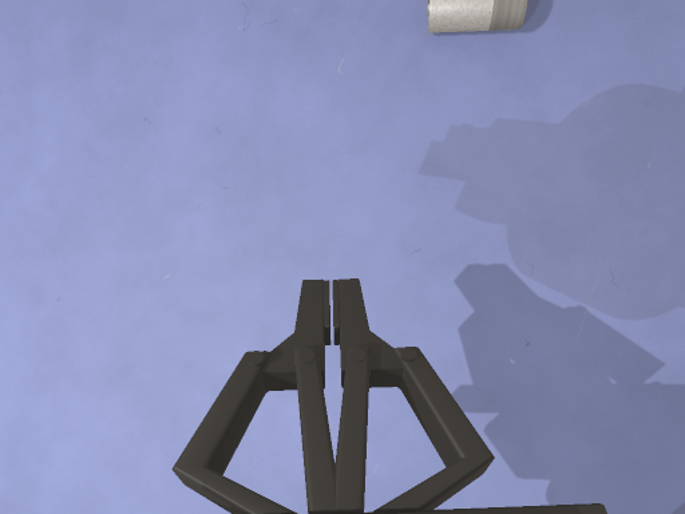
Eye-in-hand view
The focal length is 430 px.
Question: the depth at the point at <458, 141>?
(1) 24.6 cm (2) 54.1 cm
Answer: 1

Question: From the camera, how far is the point at <149, 230>?
(1) 15.1 cm (2) 27.6 cm
Answer: 2

Question: Distance of the point at <458, 141> relative to the battery near <475, 15>?
(1) 3.1 cm (2) 0.7 cm (3) 1.5 cm (4) 6.5 cm
Answer: 4

